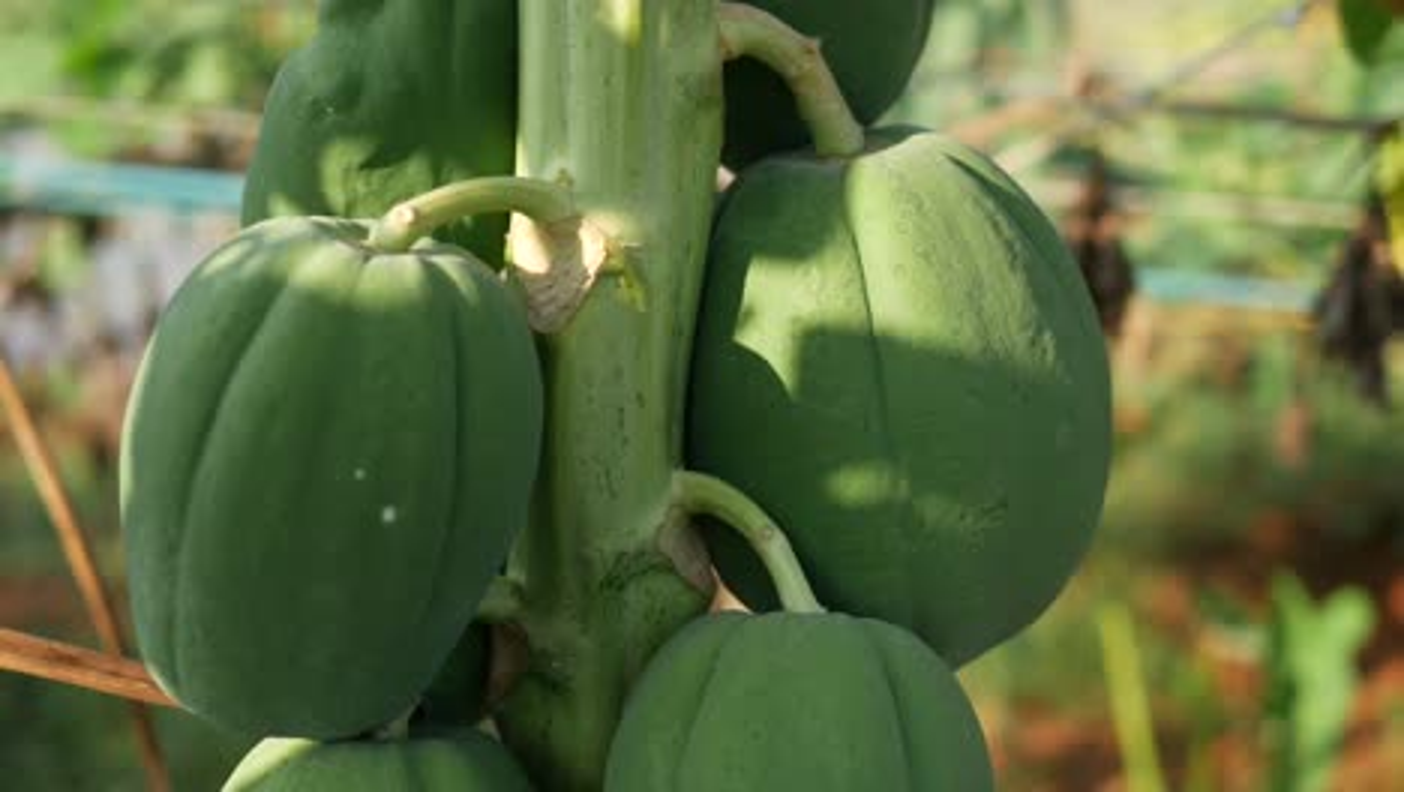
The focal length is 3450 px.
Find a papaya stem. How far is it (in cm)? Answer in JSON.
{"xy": [469, 205], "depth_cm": 113.1}
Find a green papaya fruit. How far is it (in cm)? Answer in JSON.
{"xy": [904, 388], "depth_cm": 118.1}
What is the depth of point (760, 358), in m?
1.193
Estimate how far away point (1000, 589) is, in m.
1.212
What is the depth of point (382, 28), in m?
1.218
